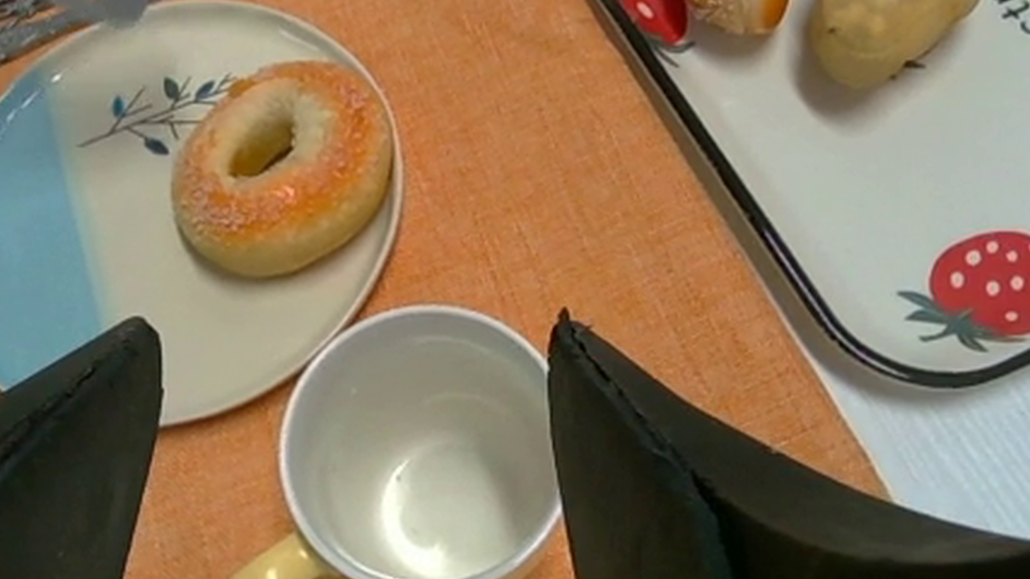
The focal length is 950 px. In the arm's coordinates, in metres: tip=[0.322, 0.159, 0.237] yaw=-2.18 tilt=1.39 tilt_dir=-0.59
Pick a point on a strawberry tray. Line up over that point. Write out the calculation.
Strawberry tray: pixel (963, 213)
Going straight down, the gripper lands at: (439, 569)
Offset right in the picture ~ 0.211 m
Offset up in the picture ~ 0.131 m
Picture right, in the arm's axes = (cos(yaw), sin(yaw)) = (cos(-2.18), sin(-2.18)) = (-0.572, -0.820)
Picture up, in the arm's axes = (-sin(yaw), cos(yaw)) = (0.820, -0.572)
Move = offset right * picture right + offset up * picture up = 0.211 * (-0.572, -0.820) + 0.131 * (0.820, -0.572) = (-0.013, -0.248) m
Goal = tip + move = (0.322, 0.159) + (-0.013, -0.248) = (0.309, -0.089) m
Length of the move = sqrt((-0.013)**2 + (-0.248)**2) = 0.248 m
Lined up to begin with (within 0.02 m)? 0.248 >= 0.02, so no
